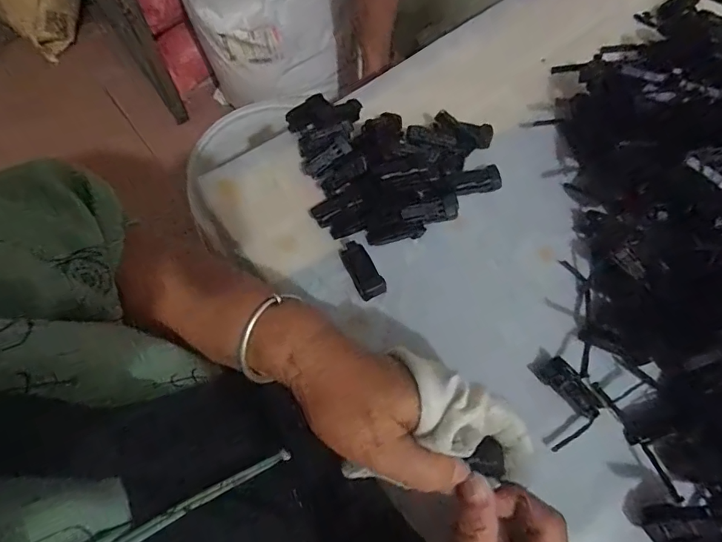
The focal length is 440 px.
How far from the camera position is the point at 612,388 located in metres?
0.330

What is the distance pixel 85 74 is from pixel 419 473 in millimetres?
1419

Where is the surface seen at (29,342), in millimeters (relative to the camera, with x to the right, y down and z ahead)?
(-136, 29, 181)

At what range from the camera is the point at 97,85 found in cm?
122.8

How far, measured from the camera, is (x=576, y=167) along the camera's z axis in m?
0.407

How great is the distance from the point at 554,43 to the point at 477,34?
0.089 meters

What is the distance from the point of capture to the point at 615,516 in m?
0.294

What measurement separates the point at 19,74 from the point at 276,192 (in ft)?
4.145

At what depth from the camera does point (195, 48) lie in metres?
1.089

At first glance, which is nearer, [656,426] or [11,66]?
[656,426]

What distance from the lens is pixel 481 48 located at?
0.470 metres

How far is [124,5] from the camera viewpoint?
41.78 inches

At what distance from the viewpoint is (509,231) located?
38.9cm

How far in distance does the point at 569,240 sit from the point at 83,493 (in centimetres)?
37.7

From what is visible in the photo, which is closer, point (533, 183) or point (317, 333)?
point (317, 333)

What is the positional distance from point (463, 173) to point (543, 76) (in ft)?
0.550

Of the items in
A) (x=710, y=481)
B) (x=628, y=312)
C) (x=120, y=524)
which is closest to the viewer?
(x=120, y=524)

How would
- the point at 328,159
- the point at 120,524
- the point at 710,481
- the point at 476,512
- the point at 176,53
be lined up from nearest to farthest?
the point at 120,524
the point at 476,512
the point at 710,481
the point at 328,159
the point at 176,53

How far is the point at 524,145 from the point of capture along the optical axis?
1.395 feet

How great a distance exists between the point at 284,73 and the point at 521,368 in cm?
84.4

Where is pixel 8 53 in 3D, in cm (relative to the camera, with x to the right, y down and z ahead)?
(-94.4, -58.1, 118.0)

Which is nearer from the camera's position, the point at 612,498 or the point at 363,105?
the point at 612,498

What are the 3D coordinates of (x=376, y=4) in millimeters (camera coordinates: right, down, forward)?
(33, -568, 941)
